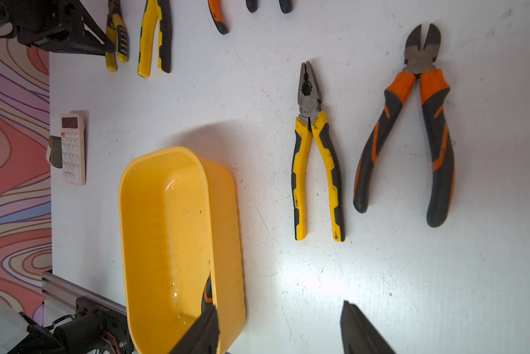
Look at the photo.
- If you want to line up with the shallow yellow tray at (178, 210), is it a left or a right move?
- left
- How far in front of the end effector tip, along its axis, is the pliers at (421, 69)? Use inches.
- approximately 5.7 inches
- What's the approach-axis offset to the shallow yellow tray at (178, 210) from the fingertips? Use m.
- approximately 0.224 meters
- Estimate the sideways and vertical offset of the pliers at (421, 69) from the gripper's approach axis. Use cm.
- right 11.3 centimeters and up 9.4 centimeters
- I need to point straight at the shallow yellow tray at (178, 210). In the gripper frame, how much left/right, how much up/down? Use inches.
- left 6.6 inches and down 3.3 inches
